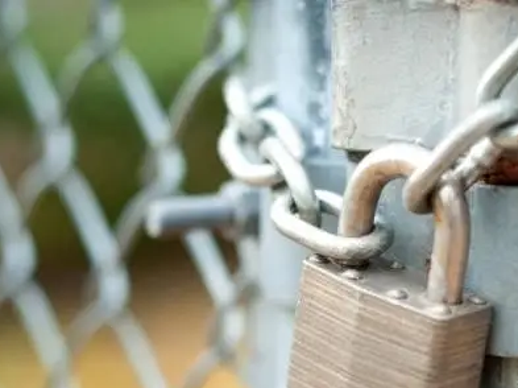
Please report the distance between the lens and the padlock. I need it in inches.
16.7
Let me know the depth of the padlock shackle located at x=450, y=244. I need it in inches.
16.3
